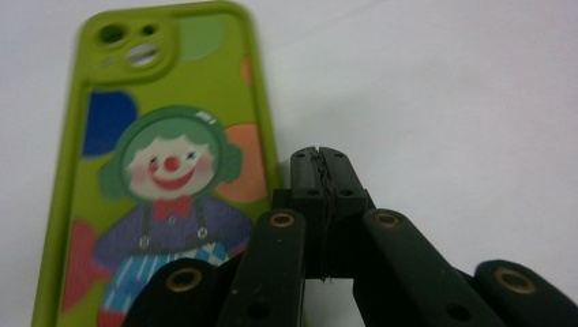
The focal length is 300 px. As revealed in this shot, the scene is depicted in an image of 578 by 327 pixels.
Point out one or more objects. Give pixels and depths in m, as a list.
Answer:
- case (164, 169): 0.103 m

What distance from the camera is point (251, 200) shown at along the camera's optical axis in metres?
0.100

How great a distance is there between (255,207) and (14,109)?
115mm

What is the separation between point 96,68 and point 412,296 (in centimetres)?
13.4

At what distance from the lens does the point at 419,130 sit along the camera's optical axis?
126 mm

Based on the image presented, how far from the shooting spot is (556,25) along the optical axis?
154 millimetres

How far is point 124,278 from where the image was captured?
89 mm

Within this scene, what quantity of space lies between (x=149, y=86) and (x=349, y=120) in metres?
0.083

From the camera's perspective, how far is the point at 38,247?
4.06 inches

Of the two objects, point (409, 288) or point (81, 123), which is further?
point (81, 123)

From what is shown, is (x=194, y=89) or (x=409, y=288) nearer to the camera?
(x=409, y=288)

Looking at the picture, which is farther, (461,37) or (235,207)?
(461,37)

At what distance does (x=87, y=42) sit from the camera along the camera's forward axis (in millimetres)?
123

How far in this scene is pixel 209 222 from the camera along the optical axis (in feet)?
0.317

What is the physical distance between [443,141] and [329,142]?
49mm

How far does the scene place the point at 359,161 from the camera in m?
0.120

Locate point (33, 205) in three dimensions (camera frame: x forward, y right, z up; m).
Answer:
(0.109, -0.095, -0.015)

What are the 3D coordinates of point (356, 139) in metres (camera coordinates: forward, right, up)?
(0.123, 0.028, 0.010)
